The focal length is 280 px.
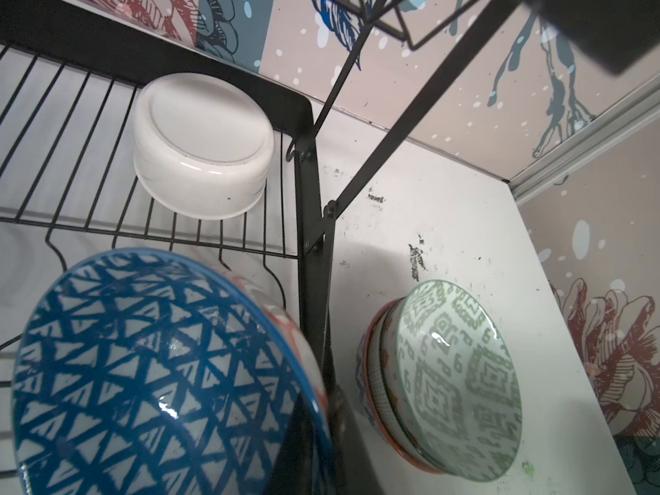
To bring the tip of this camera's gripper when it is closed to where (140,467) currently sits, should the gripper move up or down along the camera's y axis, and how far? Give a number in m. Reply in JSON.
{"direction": "down", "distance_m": 0.037}

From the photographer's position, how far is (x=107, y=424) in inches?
4.48

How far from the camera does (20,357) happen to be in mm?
92

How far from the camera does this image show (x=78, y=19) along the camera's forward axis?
8.40 inches

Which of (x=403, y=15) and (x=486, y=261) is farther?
(x=486, y=261)

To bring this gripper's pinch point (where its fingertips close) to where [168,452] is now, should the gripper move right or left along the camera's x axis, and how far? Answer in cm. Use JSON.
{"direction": "left", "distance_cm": 6.7}

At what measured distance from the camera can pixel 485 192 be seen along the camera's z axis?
516mm

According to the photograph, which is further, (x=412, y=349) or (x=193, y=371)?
(x=412, y=349)

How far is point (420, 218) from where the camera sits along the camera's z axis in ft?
1.306

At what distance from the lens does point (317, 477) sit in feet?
0.238

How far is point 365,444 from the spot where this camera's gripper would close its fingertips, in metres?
0.174

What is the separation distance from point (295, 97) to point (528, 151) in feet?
1.659

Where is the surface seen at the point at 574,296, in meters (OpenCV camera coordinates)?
(0.432, 0.081, 0.505)

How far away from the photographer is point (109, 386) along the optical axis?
0.115m

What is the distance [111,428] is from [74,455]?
0.012 metres

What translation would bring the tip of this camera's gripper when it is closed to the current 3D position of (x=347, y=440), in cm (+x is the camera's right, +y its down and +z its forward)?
(0.8, -0.4, -2.4)

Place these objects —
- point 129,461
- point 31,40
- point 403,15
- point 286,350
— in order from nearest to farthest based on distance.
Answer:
point 286,350 < point 129,461 < point 31,40 < point 403,15

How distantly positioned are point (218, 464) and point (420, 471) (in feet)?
0.646

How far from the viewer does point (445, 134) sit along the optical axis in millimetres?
521

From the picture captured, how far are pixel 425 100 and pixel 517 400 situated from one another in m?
0.211

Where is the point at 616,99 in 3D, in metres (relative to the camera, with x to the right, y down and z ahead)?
(0.472, -0.230, 0.469)

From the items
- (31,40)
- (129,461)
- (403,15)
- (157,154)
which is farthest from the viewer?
(403,15)

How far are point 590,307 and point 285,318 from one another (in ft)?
1.997

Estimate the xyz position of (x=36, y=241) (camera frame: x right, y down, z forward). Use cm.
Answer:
(-20.1, -0.4, 18.5)

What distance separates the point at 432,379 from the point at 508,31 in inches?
17.54

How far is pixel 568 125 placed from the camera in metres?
0.510

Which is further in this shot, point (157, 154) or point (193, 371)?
point (157, 154)
